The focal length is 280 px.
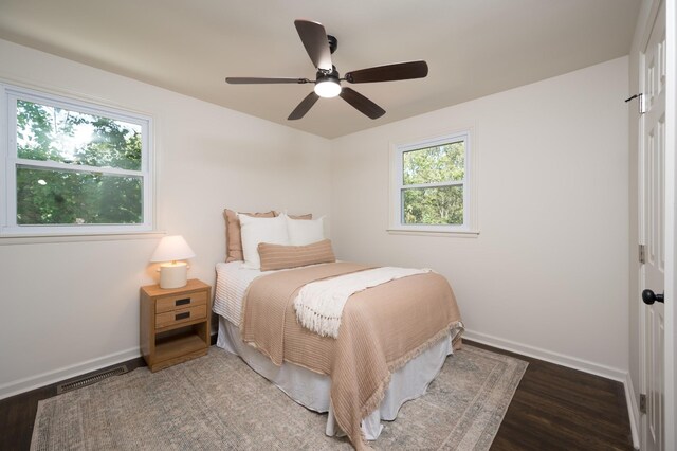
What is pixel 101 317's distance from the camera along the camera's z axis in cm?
237

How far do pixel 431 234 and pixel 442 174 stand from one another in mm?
707

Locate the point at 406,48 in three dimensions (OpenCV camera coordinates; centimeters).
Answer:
(49, -128, 203)

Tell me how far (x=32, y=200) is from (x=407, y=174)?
3525 mm

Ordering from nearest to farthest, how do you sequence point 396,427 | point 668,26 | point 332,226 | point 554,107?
point 668,26
point 396,427
point 554,107
point 332,226

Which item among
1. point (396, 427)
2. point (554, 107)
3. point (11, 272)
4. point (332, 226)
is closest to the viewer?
point (396, 427)

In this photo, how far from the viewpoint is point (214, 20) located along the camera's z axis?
1766mm

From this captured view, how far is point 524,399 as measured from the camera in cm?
195

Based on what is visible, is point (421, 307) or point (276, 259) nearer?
point (421, 307)

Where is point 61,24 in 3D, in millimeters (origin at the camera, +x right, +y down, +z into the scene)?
(-1780, -1290, 1812)

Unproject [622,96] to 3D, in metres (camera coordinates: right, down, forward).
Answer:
(2.16, -0.98, 2.14)

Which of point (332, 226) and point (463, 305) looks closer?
point (463, 305)

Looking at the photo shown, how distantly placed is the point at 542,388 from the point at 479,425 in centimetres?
74

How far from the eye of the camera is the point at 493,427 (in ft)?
5.56

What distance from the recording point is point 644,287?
156 centimetres

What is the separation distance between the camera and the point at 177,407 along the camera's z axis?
1.88 meters

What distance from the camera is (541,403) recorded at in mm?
1901

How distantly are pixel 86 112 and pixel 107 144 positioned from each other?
27 cm

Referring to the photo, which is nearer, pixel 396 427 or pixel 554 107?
pixel 396 427

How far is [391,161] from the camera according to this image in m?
3.58

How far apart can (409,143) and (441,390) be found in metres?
2.59

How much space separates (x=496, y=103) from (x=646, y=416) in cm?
252

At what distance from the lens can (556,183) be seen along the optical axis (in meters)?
2.41
